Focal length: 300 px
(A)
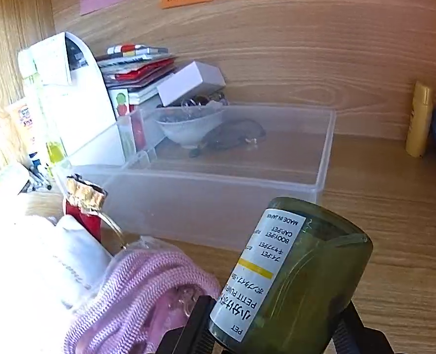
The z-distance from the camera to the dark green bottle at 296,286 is 3.1 inches.
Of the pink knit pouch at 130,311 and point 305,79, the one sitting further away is point 305,79.
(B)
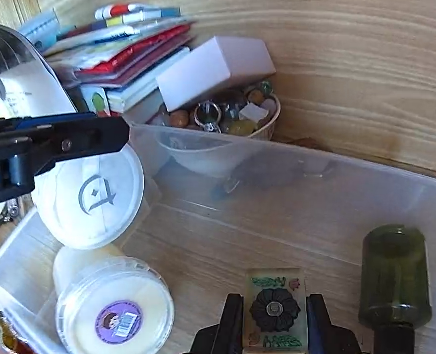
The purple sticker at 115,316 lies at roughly 5.5 inches from the camera.
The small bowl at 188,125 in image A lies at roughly 15.4 inches from the camera.
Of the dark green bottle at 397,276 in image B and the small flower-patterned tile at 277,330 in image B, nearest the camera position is the small flower-patterned tile.
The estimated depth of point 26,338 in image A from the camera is 7.6 inches.
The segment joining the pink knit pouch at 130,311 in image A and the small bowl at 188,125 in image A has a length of 10.5 inches.
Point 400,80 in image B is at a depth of 8.0 inches.
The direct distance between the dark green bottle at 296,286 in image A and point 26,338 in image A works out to 9.6 inches.
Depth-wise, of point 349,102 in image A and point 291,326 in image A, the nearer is point 291,326 in image A.
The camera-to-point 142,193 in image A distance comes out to 9.8 inches.
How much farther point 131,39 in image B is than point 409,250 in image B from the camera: 3.2 inches.
